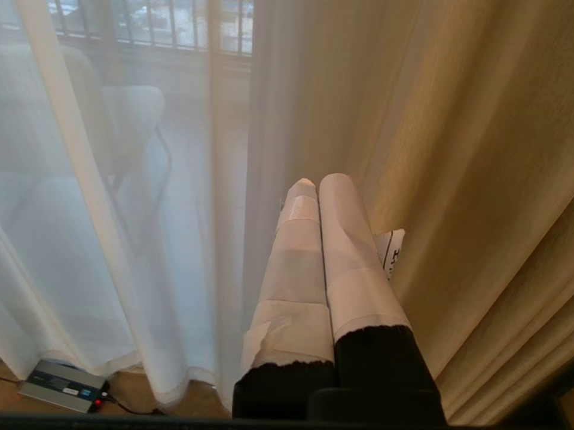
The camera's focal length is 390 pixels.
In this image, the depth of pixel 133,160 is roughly 59.0cm.
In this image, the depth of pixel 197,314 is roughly 85.7cm.
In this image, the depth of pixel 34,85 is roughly 53.5cm.
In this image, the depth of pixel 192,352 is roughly 96.1cm.
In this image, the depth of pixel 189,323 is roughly 88.5cm.
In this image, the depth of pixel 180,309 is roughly 85.8cm.
